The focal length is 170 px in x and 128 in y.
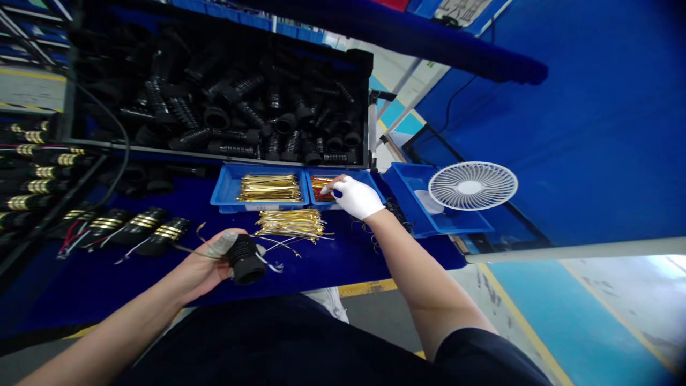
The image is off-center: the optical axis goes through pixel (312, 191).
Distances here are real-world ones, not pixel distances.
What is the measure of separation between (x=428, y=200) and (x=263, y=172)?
508mm

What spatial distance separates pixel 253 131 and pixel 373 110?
54.5 cm

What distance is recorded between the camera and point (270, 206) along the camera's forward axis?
0.382m

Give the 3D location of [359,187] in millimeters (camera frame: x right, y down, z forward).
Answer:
(92, -11, 330)

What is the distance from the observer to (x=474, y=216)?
1.594 ft

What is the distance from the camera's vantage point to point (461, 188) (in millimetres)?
387

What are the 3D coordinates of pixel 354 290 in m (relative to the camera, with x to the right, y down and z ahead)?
(0.287, 0.906, 1.160)

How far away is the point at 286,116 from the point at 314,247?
0.389m

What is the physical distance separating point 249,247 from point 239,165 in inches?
11.15

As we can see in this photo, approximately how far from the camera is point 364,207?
0.317m

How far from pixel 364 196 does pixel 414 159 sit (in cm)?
51.8

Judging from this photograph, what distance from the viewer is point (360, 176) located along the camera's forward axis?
19.84 inches

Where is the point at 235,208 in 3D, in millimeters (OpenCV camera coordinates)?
(-173, 49, 372)

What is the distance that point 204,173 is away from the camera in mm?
420

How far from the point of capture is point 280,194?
0.409m

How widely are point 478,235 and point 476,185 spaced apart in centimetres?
26.2

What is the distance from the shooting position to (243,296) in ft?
0.978

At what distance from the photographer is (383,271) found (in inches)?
14.79
